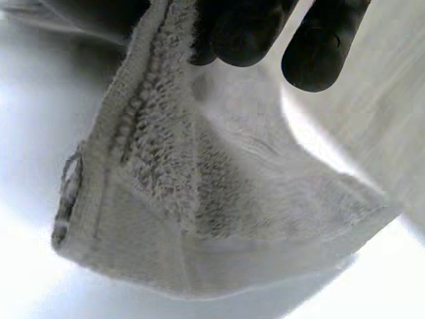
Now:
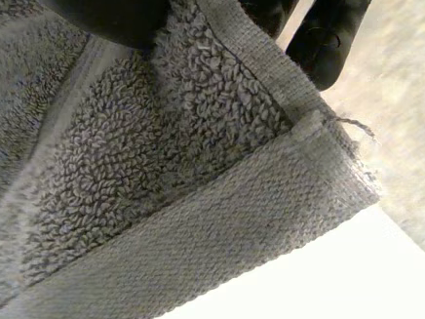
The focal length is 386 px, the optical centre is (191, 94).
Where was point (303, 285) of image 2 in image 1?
out of view
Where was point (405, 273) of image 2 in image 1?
out of view
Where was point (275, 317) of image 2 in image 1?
out of view
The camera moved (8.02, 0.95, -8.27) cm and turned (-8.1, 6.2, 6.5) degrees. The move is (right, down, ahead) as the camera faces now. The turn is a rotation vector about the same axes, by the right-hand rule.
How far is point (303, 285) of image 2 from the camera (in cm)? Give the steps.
Same point in image 1: out of view, so can't triangulate
Depth by eye: about 43.0 cm
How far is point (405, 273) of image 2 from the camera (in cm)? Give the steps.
Same point in image 1: out of view, so can't triangulate
Depth by eye: about 54.1 cm
